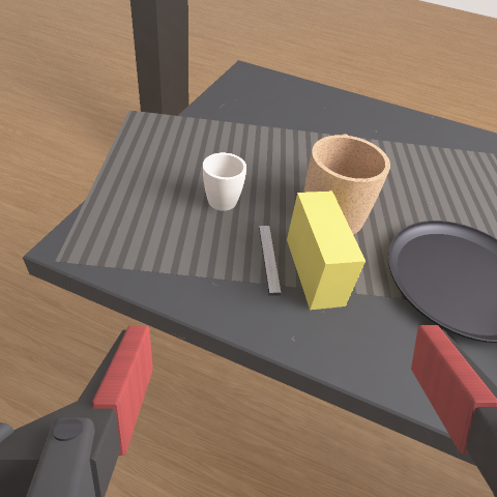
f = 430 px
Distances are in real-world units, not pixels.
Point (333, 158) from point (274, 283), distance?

16.5 centimetres.

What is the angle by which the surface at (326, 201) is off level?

0°.

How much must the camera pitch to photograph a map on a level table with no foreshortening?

43°.

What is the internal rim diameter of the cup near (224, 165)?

4.0 centimetres.

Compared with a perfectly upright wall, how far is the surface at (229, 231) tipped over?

90°.

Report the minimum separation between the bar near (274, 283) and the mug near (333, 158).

4.4 centimetres.

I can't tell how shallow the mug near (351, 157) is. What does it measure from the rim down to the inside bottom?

7.7 centimetres.

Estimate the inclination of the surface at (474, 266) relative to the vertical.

90°.

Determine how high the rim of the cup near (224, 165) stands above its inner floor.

4.4 centimetres.

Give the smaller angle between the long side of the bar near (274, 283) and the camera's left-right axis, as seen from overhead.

85°.

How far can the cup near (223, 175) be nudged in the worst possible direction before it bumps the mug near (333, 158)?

6.5 centimetres.

